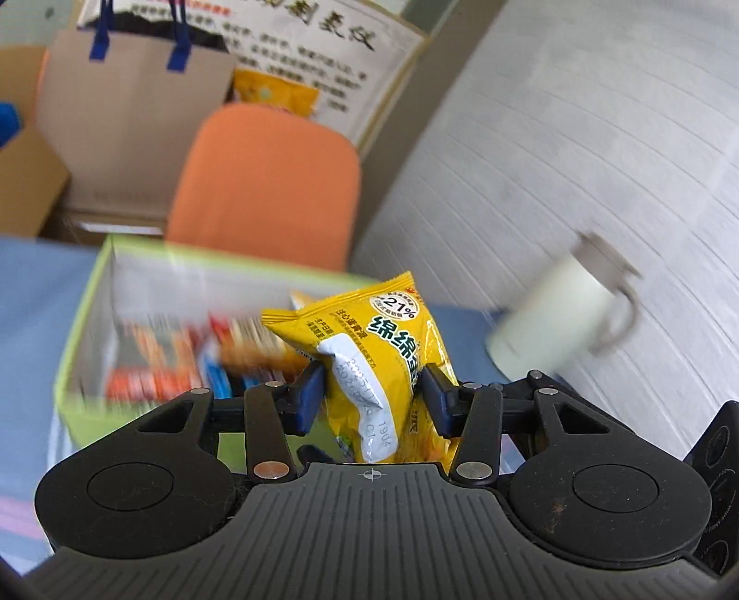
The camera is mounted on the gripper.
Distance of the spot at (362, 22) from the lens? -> approx. 0.709 m
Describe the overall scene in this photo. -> A black two-fingered gripper holds a yellow snack packet in front of an open, green-edged box of other packets on a blue-covered table. Behind the table are an orange chair, a tan bag with blue handles and a framed sheet of writing. A pale jug stands to the right, near a white brick wall.
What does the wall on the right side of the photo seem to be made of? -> White-painted brick
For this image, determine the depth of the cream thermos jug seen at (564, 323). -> approx. 0.458 m
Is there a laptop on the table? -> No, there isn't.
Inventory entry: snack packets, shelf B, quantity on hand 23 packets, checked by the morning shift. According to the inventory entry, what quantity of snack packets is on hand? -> 23 packets
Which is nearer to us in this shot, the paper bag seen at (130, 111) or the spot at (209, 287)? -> the spot at (209, 287)
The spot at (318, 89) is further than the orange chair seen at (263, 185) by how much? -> approx. 0.223 m
